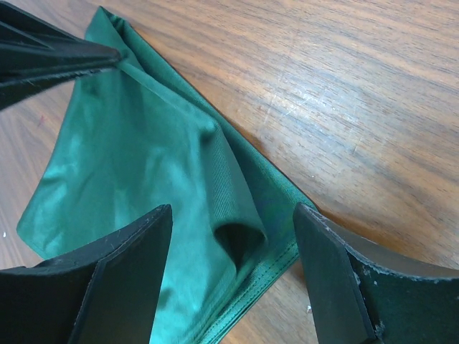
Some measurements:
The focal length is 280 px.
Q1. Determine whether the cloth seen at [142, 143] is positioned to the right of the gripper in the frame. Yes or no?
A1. No.

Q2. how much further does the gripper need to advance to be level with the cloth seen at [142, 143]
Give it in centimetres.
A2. 7.8

